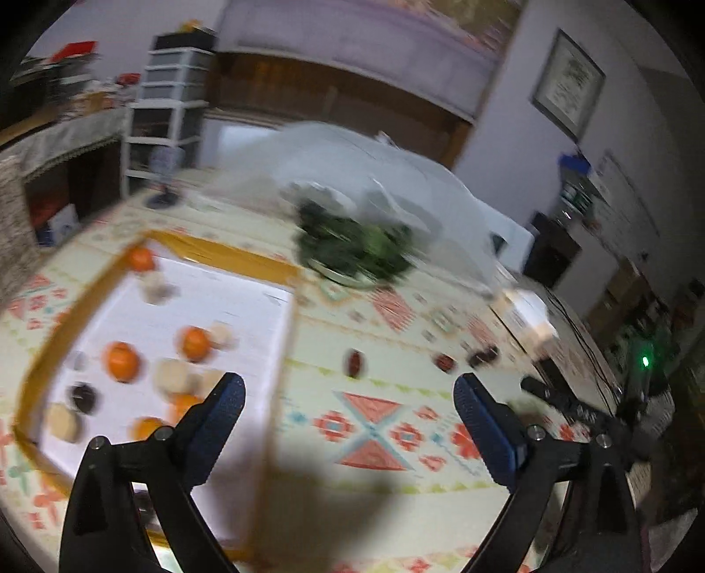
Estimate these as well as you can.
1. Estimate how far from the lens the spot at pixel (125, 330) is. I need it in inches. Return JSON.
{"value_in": 8.4}
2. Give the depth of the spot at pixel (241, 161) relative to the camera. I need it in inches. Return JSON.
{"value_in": 18.0}
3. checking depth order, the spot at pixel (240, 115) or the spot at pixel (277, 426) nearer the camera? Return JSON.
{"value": "spot at pixel (277, 426)"}
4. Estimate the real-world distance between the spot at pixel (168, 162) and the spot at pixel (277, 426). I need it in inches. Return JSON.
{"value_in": 19.1}
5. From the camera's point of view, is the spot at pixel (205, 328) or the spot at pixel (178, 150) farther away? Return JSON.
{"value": "spot at pixel (178, 150)"}
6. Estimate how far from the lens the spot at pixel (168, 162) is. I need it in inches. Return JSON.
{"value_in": 14.7}
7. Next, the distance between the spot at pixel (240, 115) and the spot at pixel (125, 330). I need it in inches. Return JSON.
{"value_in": 58.4}
